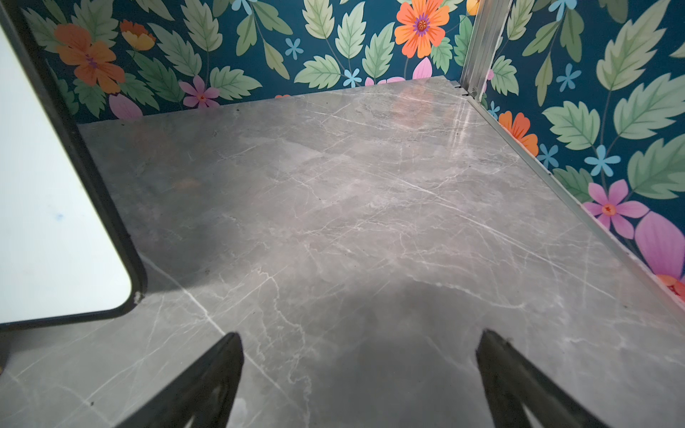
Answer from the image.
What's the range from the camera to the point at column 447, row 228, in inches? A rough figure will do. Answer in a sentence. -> From the viewpoint of this photo, the point at column 447, row 228 is 9in away.
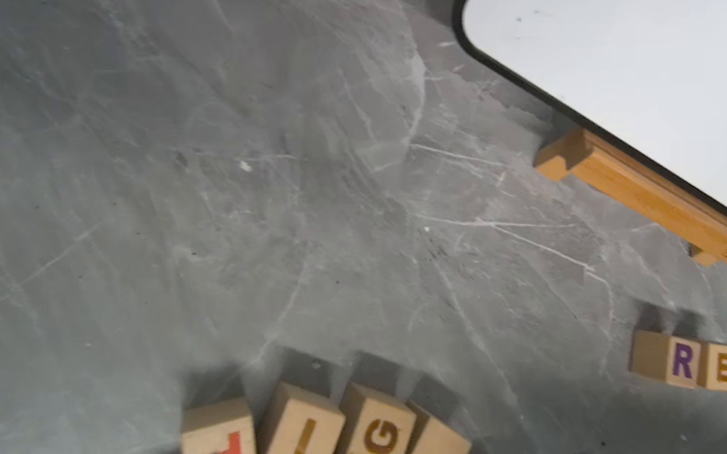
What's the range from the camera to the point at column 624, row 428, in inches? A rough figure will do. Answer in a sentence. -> From the viewpoint of this photo, the point at column 624, row 428 is 13in away.
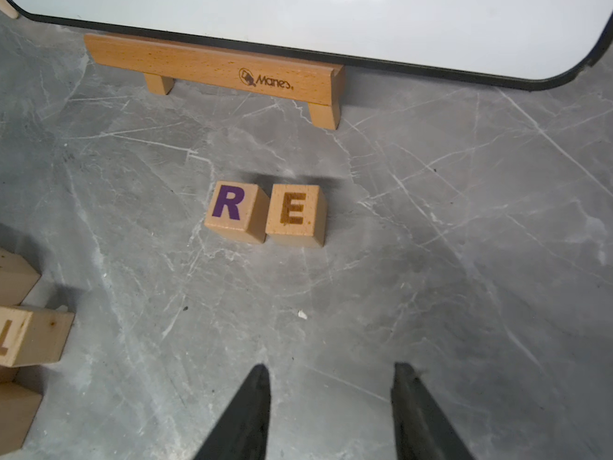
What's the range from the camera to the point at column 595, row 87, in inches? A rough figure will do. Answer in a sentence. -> From the viewpoint of this photo, the point at column 595, row 87 is 8in away.
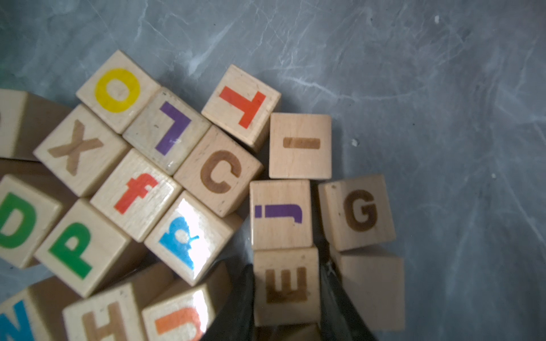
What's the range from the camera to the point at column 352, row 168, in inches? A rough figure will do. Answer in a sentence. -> From the viewpoint of this photo, the point at column 352, row 168 is 5in away.
